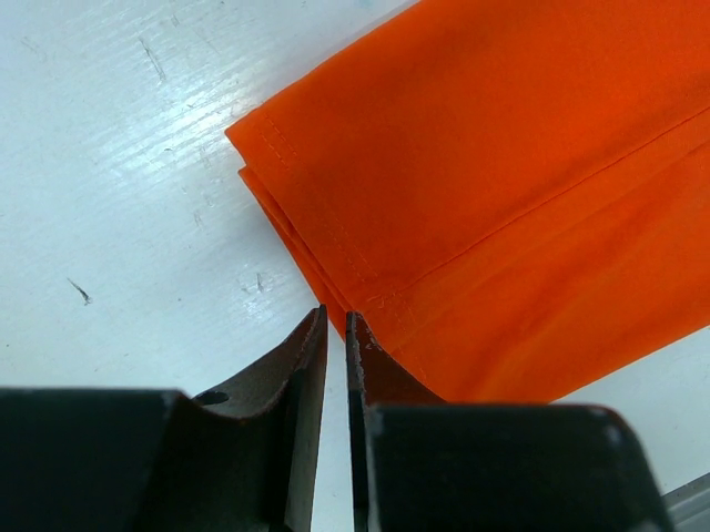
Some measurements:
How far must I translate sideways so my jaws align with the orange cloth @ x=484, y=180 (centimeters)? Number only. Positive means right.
6.4

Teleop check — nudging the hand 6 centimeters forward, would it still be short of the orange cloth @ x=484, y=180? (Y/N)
Y

